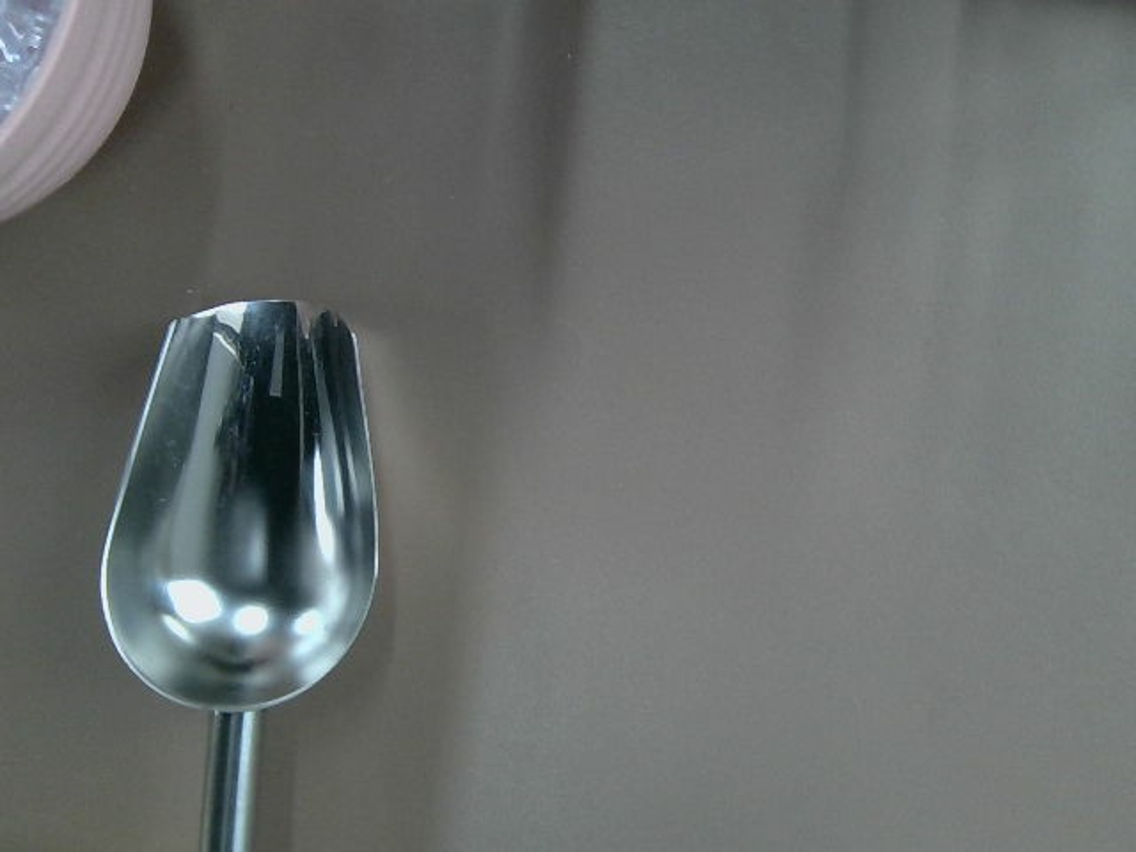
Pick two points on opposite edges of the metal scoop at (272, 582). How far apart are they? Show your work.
True span: about 9.2 cm
Opposite edges: (109, 538), (366, 608)
Span in the image = sqrt((366 - 109)^2 + (608 - 538)^2) = 266 px
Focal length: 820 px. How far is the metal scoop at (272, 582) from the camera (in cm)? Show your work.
Distance = focal length * true span / span in the image = 820 * 9.2 / 266 = 28.4 cm
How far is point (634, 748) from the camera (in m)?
0.32
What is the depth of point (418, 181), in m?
0.31
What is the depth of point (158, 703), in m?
0.32
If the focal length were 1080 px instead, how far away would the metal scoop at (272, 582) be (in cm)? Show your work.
Distance = focal length * true span / span in the image = 1080 * 9.2 / 266 = 37.4 cm
